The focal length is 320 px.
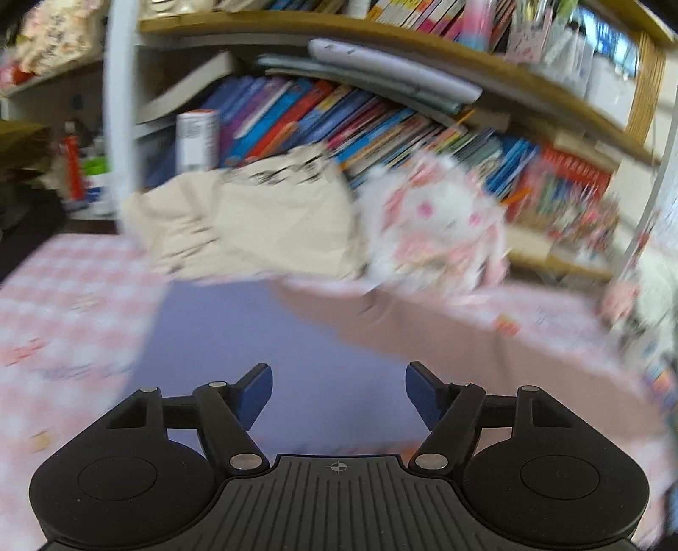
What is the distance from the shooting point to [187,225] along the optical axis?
370mm

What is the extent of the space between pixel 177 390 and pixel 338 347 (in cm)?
15.3

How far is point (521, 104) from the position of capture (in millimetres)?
421

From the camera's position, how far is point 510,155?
43.7cm

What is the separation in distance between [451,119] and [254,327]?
0.373 metres

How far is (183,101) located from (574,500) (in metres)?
0.507

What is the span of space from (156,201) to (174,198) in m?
0.029

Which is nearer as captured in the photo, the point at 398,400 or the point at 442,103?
the point at 398,400

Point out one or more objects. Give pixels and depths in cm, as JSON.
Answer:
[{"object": "sweater", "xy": [263, 339], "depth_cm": 29.1}, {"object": "bookshelf", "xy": [382, 110], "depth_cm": 39.6}]

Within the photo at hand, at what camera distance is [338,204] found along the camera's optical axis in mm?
396

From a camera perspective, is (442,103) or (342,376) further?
(442,103)

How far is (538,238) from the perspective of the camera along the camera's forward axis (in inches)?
18.79

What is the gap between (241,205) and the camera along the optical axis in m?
0.384

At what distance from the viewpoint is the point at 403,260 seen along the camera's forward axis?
381 mm

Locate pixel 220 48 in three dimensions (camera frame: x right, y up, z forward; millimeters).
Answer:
(-190, 387, 365)

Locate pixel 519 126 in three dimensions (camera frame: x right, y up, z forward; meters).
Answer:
(0.331, 0.307, 0.459)

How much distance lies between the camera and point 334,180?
41.2cm

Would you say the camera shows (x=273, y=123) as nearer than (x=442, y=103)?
No
